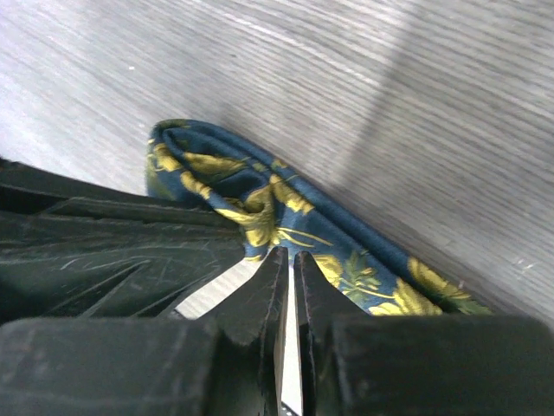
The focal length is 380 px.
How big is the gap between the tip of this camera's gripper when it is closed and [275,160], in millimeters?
39

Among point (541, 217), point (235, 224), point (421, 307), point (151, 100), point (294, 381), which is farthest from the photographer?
point (294, 381)

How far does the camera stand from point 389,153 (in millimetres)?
121

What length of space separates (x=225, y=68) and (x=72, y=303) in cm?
10.0

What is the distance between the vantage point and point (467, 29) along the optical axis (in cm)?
9.1

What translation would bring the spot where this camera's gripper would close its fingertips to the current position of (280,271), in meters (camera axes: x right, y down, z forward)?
(-0.004, 0.000, -0.031)

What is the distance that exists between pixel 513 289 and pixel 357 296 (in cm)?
5.2

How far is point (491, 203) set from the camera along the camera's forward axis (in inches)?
4.21

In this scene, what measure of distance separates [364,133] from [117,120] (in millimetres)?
151

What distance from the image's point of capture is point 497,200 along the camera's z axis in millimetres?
105

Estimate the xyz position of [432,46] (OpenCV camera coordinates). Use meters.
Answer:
(0.042, -0.043, 0.098)

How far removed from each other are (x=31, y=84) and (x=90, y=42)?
96mm

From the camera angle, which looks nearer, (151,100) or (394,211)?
(394,211)

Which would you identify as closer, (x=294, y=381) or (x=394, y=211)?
(x=394, y=211)

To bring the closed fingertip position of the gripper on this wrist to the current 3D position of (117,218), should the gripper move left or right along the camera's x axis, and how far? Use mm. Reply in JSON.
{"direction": "left", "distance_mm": 58}

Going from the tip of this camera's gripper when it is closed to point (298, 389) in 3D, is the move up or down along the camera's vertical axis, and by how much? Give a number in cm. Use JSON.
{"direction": "down", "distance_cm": 9.5}

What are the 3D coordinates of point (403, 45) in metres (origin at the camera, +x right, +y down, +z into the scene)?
(0.035, -0.045, 0.103)

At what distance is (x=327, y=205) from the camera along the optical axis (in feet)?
0.464

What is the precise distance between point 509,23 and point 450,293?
81 millimetres

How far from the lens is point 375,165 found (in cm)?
12.6

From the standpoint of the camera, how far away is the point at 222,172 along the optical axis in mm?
153

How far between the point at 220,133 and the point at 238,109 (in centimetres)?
1.3

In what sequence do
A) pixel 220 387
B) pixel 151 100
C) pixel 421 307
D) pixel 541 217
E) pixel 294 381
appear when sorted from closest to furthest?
pixel 220 387, pixel 541 217, pixel 421 307, pixel 151 100, pixel 294 381

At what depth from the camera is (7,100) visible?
29.9cm

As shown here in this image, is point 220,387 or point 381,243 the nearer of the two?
point 220,387

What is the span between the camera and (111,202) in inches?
5.01

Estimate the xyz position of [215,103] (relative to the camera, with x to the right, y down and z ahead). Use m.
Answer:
(-0.025, -0.044, 0.160)
